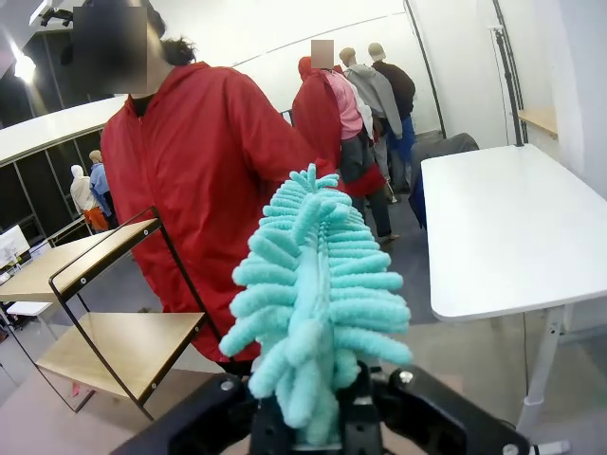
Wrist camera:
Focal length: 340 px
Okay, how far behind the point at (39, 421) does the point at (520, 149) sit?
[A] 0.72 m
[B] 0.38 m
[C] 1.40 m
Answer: [A] 0.72 m
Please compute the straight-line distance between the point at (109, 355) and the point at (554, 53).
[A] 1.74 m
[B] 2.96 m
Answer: [A] 1.74 m
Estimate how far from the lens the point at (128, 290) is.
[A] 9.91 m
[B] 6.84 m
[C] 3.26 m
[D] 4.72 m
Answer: [C] 3.26 m
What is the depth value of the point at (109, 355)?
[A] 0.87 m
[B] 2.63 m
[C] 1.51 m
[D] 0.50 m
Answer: [D] 0.50 m
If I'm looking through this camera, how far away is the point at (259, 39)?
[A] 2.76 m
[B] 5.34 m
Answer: [B] 5.34 m
